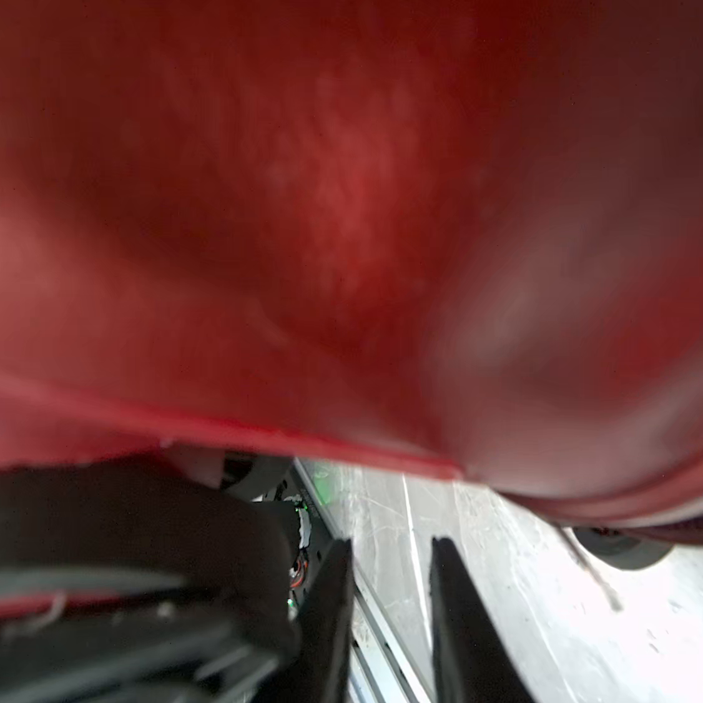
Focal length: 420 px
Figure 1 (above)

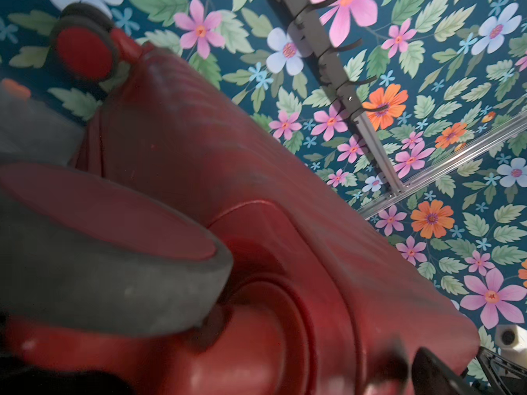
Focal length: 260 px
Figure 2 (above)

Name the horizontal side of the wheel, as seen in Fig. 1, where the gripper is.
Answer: Left
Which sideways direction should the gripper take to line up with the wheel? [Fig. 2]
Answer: Left
